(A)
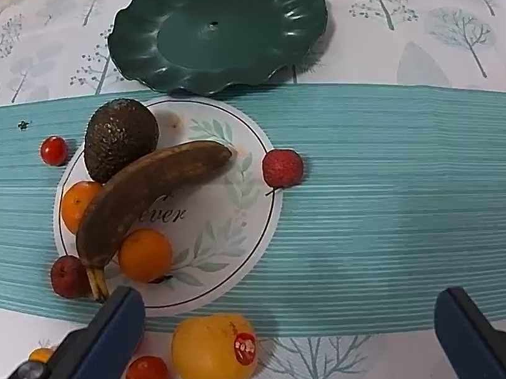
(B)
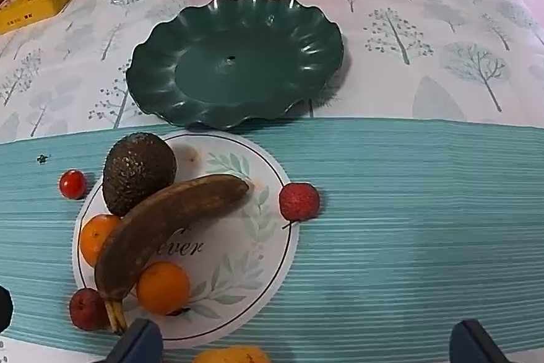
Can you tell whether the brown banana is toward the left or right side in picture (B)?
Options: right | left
left
